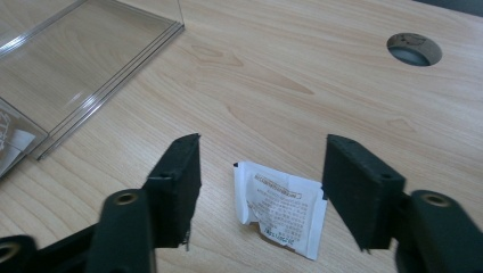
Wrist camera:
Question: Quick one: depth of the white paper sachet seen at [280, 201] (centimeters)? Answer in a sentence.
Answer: The white paper sachet seen at [280, 201] appears at a camera distance of 16.4 cm.

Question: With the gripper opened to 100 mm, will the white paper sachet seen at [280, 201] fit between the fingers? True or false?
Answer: true

